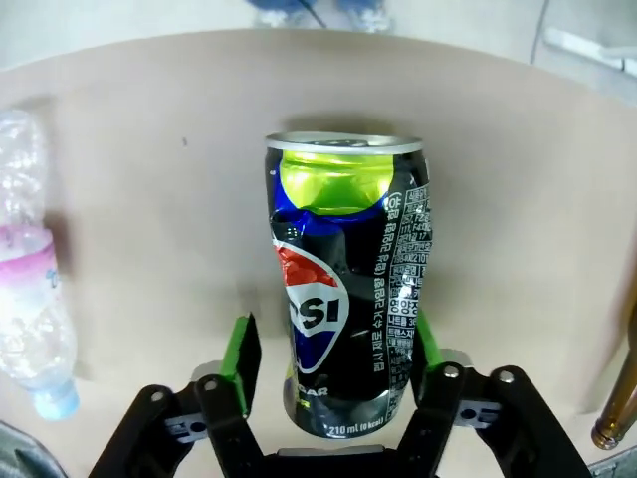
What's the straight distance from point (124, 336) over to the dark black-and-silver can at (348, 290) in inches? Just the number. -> 5.5
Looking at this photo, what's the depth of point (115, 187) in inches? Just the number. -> 5.8
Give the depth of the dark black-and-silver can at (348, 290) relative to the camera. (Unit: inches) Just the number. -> 4.3
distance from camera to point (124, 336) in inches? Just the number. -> 6.9
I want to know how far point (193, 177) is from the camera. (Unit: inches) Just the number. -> 5.7
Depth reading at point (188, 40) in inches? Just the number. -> 4.9
